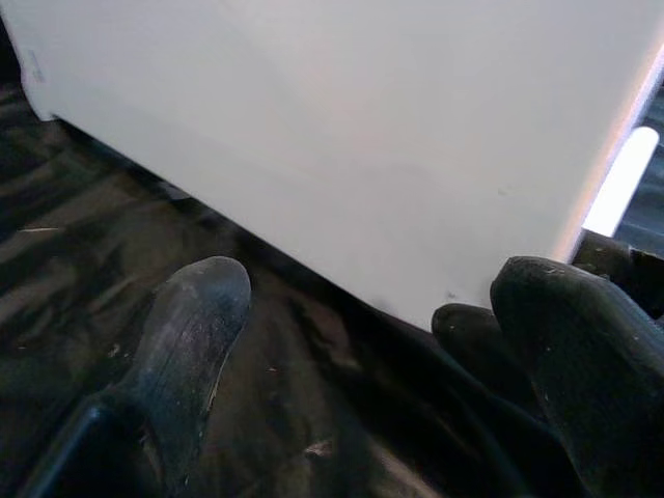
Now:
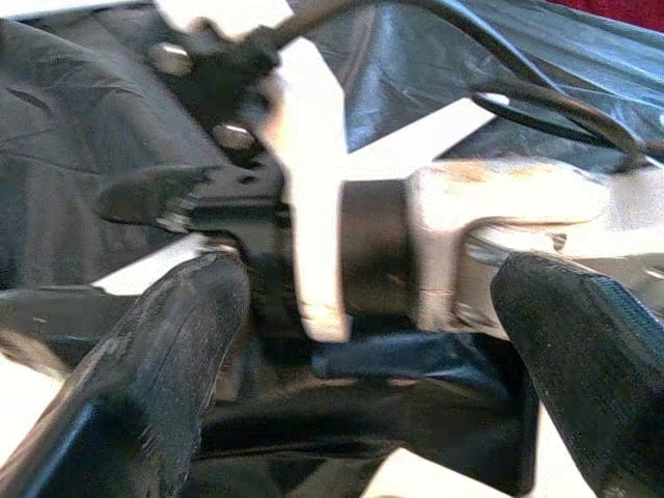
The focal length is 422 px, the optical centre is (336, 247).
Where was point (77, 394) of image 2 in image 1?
on the gripper
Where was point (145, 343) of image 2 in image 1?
on the gripper
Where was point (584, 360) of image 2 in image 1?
on the gripper
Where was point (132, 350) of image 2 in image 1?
on the gripper
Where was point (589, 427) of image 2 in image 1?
on the gripper
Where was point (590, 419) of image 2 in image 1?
on the gripper
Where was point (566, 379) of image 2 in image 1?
on the gripper
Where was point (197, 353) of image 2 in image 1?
on the gripper
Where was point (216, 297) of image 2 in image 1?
on the gripper
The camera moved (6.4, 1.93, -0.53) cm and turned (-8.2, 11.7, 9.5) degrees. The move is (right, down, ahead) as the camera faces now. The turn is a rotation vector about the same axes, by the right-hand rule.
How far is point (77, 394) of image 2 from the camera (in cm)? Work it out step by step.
In image 1: it moves with the camera, so can't triangulate
Estimated depth ≈ 5.4 cm
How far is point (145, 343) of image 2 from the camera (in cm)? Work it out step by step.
In image 1: it moves with the camera, so can't triangulate
Estimated depth ≈ 6.1 cm
